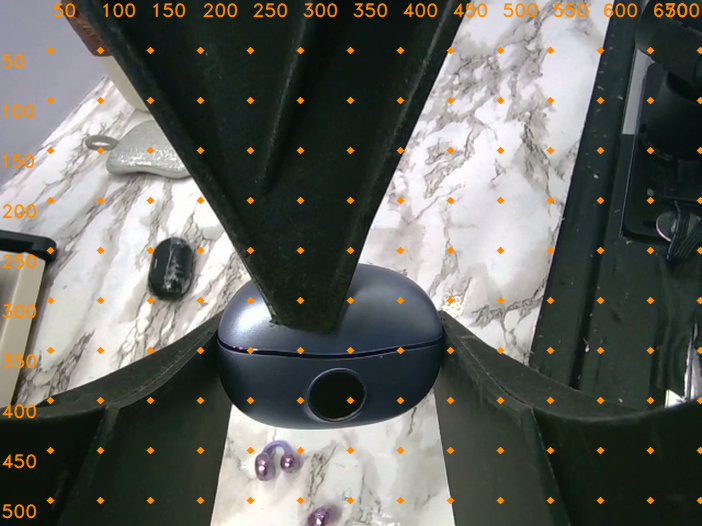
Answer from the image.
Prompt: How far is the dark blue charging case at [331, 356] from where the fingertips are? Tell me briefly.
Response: The distance from the fingertips to the dark blue charging case at [331, 356] is 4.2 cm.

